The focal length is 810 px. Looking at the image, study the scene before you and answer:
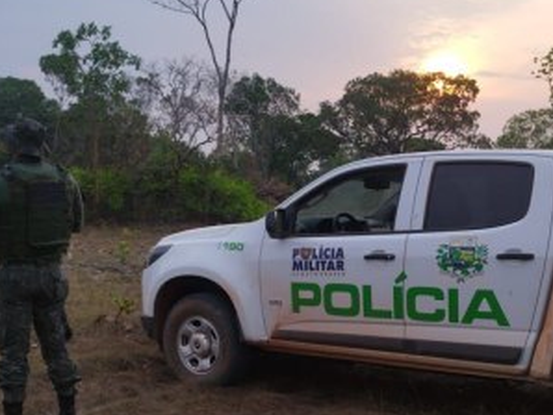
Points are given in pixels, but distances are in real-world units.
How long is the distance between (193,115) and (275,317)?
26.0 m

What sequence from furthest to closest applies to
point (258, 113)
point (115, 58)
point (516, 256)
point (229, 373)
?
point (258, 113) > point (115, 58) > point (229, 373) > point (516, 256)

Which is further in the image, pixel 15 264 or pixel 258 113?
pixel 258 113

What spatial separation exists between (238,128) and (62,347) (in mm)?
35466

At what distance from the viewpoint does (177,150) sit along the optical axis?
2115 centimetres

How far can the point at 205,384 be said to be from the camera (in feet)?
20.1

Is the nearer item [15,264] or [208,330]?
[15,264]

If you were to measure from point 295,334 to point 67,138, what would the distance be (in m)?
25.3

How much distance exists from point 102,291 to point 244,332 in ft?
15.8

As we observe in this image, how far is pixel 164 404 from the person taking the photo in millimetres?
5694

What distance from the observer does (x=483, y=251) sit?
4.85 m

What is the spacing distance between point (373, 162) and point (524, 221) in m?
1.22

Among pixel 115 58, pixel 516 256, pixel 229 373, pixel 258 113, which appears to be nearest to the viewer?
pixel 516 256

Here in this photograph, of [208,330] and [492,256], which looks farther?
[208,330]

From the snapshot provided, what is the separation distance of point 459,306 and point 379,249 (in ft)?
2.19

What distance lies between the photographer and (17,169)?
16.4ft

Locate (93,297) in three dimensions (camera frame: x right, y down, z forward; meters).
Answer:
(-2.15, 1.08, 9.82)

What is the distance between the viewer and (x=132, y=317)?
28.5 ft

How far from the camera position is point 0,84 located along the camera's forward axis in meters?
54.0

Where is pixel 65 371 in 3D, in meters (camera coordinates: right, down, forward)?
(-1.29, 1.01, 5.05)

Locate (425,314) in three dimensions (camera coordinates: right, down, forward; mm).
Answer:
(948, 675, 5076)

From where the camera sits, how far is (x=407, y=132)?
142 feet

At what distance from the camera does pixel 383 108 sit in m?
42.9
